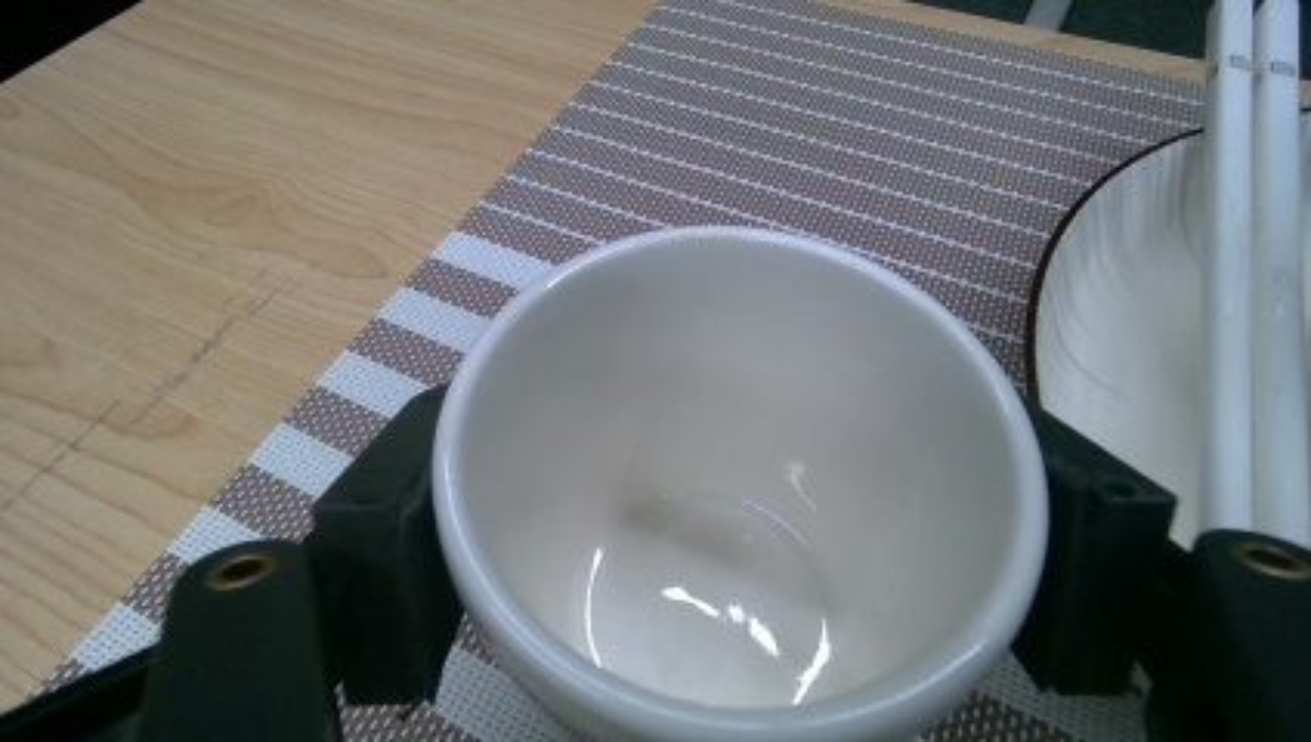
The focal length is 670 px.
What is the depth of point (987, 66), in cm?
22.2
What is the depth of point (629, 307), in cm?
9.3
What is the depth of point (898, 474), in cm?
9.2
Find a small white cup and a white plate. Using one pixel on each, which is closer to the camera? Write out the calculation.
Small white cup: at (728, 477), depth ≈ 11.4 cm
White plate: at (1114, 332), depth ≈ 14.5 cm
Compare the depths: 11.4 < 14.5
Closer: small white cup
